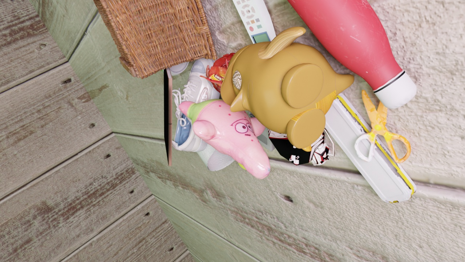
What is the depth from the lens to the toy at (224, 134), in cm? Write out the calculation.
Edges: (178, 104), (270, 168)
Actual span across the view ≈ 22.5 cm
Span in pixels = √((270 − 178)² + (168 − 104)²) = 112 px
Focal length ≈ 330 px
Depth = focal length × actual span / span in pixels = 330 × 22.5 / 112 = 66.3 cm
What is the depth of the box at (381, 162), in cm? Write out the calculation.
Edges: (330, 106), (405, 201)
Actual span across the view ≈ 20.0 cm
Span in pixels = √((405 − 330)² + (201 − 106)²) = 121 px
Depth = focal length × actual span / span in pixels = 330 × 20.0 / 121 = 54.5 cm
